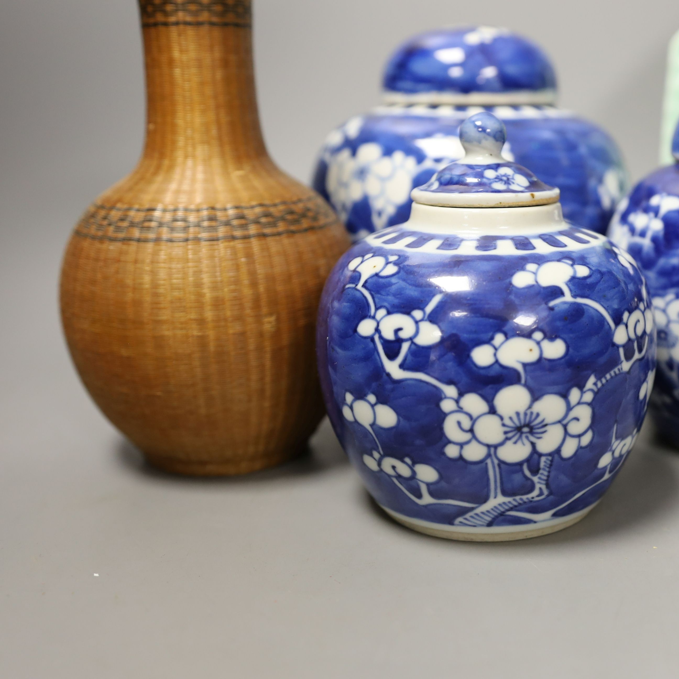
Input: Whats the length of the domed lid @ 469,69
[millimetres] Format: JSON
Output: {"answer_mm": 79}
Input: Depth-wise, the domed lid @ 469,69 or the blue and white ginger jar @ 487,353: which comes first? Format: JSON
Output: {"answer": "blue and white ginger jar"}
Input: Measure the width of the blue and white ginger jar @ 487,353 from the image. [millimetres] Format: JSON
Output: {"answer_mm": 124}
